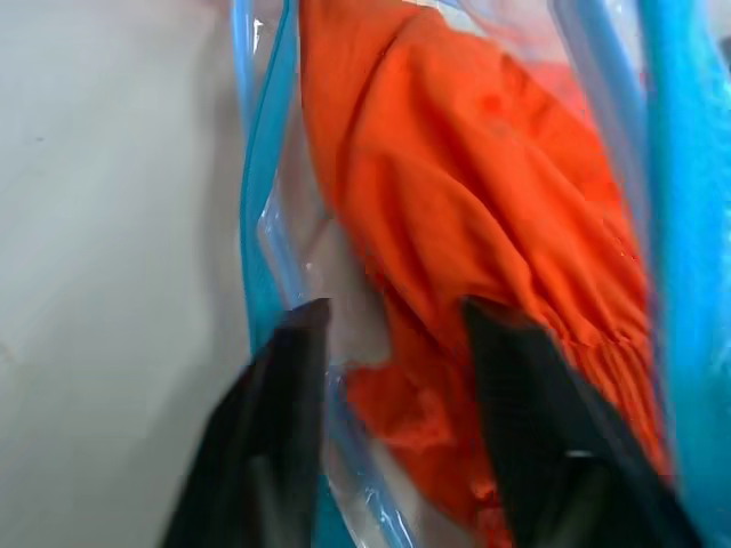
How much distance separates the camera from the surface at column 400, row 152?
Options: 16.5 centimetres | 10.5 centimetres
10.5 centimetres
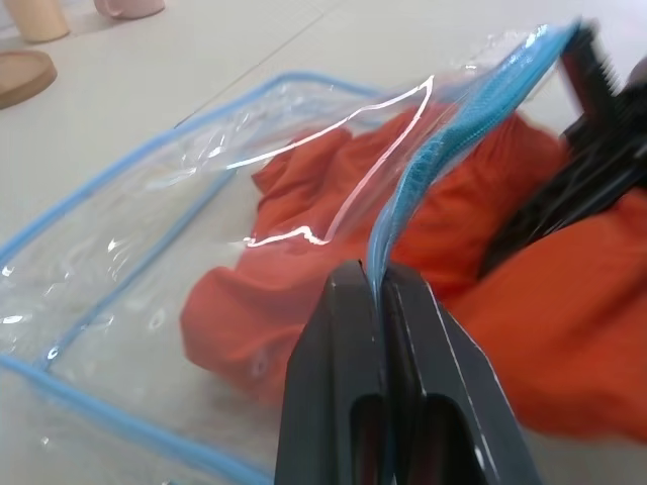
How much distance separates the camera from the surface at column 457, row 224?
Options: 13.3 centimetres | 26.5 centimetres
13.3 centimetres
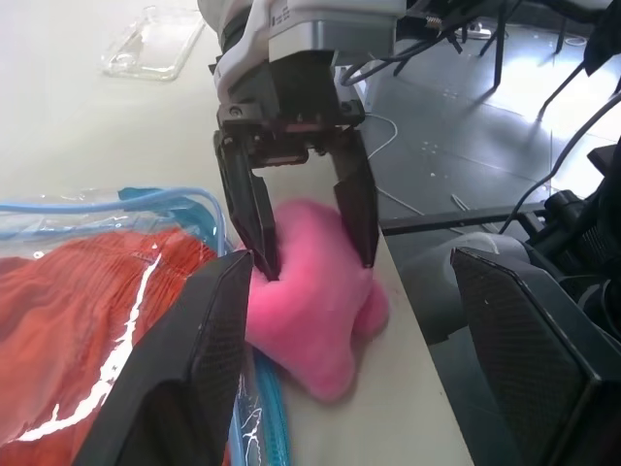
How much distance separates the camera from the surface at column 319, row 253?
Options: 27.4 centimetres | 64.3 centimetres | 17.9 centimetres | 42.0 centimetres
17.9 centimetres
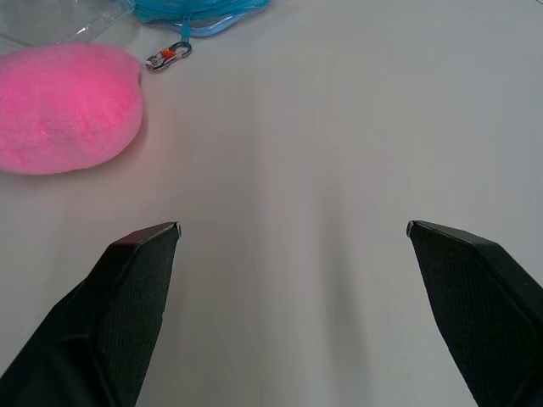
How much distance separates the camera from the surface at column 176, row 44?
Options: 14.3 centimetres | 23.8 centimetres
23.8 centimetres
